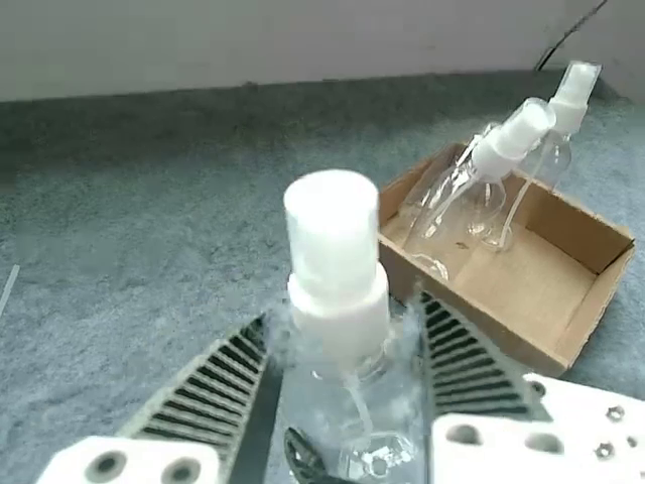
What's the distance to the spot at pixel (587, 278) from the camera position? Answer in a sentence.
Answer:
The spot at pixel (587, 278) is at a depth of 0.351 m.
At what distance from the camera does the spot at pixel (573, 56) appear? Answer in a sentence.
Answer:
Measured from the camera, the spot at pixel (573, 56) is 0.642 m away.
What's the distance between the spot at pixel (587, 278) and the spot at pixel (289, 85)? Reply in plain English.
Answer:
Straight-line distance, the spot at pixel (587, 278) to the spot at pixel (289, 85): 0.339 m.
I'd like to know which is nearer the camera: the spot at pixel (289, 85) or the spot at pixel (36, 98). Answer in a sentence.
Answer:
Of the spot at pixel (36, 98) and the spot at pixel (289, 85), the one nearer the lens is the spot at pixel (36, 98).
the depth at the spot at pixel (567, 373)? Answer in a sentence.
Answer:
The spot at pixel (567, 373) appears at a camera distance of 0.292 m.
